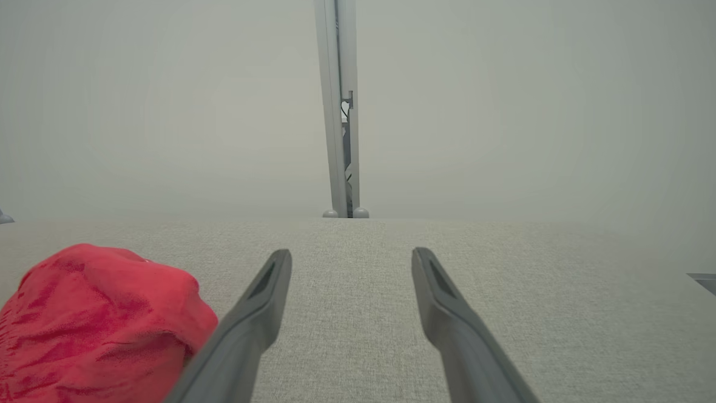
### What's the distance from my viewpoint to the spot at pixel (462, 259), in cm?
31.3 centimetres

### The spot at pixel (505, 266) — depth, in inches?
11.9 inches

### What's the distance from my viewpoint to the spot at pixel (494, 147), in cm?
65.2 centimetres

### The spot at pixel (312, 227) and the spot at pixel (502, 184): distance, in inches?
19.1 inches

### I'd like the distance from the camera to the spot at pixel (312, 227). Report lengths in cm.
39.1 centimetres

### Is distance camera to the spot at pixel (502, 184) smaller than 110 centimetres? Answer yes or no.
yes

